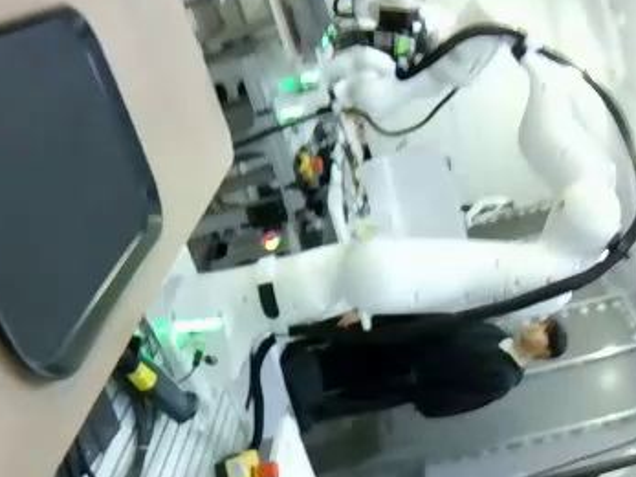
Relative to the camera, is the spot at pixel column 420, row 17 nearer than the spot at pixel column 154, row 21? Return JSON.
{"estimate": false}
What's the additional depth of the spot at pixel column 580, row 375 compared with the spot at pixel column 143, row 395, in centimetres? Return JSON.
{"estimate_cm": 299.3}
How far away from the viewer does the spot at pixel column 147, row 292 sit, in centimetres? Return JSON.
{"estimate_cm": 66.6}
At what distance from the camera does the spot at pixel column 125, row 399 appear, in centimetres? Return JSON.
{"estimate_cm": 84.7}
